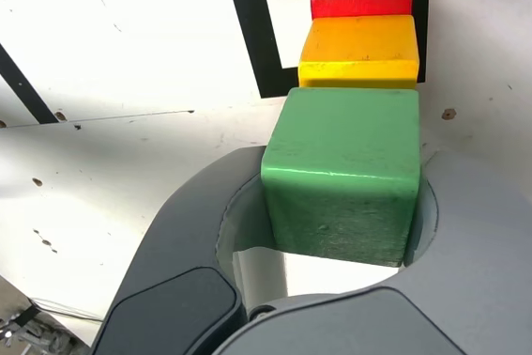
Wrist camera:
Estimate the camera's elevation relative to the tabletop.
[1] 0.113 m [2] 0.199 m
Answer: 2
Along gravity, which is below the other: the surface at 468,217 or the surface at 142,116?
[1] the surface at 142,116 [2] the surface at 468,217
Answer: 1
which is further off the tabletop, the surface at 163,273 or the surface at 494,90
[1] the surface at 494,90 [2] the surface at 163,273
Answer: 2
